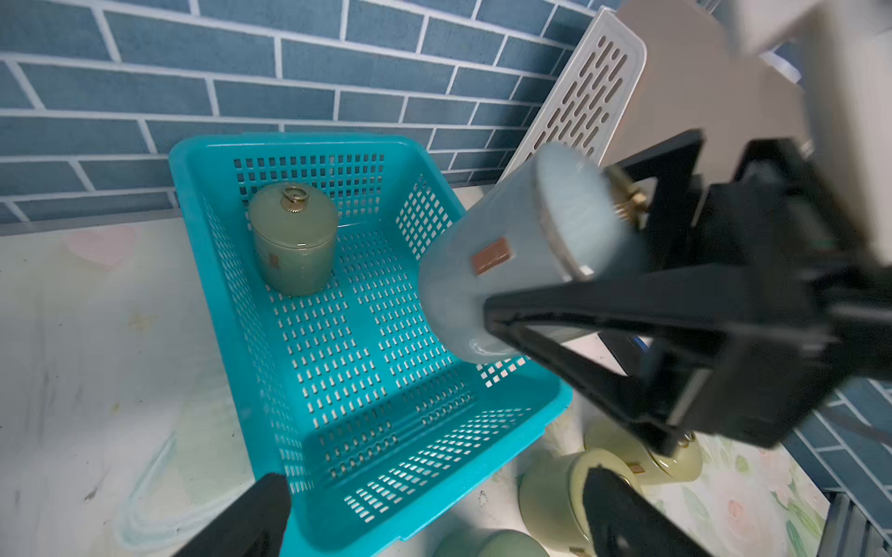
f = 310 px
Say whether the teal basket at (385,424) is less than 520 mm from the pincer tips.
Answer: yes
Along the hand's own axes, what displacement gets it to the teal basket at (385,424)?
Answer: 53 mm left, 169 mm down, 172 mm forward
